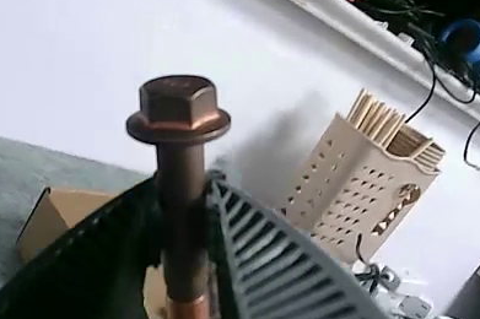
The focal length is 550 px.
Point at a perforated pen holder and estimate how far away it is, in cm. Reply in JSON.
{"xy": [355, 189], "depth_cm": 60.8}
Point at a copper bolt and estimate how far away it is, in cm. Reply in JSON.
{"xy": [172, 131], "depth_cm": 11.6}
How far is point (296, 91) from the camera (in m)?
0.658
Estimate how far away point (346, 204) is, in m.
0.615
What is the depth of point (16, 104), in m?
0.492
